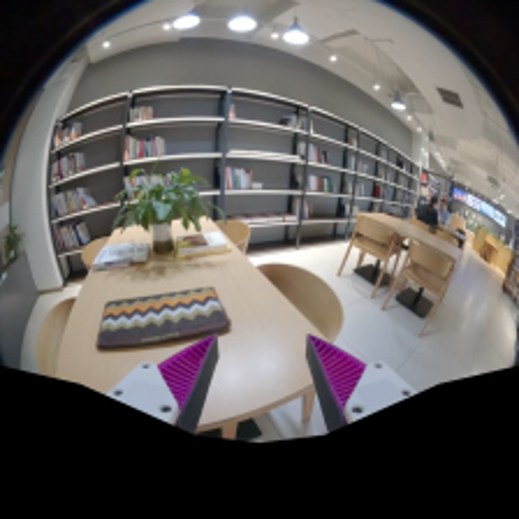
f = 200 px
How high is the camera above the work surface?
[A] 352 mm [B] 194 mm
A

